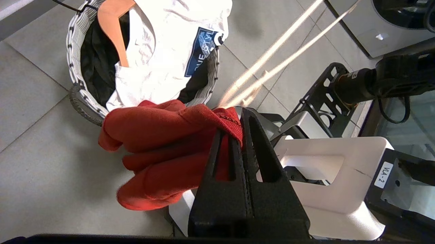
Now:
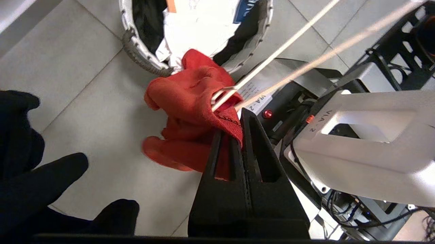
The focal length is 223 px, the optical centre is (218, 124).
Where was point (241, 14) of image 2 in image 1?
[192, 69]
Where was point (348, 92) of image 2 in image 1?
[291, 137]
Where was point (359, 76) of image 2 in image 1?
[297, 123]
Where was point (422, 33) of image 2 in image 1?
[337, 87]
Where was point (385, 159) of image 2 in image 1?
[328, 201]
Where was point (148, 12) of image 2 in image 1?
[98, 65]
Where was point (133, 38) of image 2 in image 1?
[81, 91]
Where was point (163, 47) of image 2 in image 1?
[115, 99]
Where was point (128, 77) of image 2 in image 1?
[72, 127]
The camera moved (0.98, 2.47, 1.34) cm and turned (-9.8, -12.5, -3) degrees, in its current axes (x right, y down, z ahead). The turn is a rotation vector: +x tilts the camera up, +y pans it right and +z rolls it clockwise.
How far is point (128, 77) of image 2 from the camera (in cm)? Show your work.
In image 1: (72, 127)
Lens distortion: small
Corrected for the turn = (72, 127) rotated by (9.8, 12.5, 3) degrees = (133, 84)
Shift in y = 84 − 77 = 7 px, too small to triangulate
Estimated depth ≈ 84.1 cm
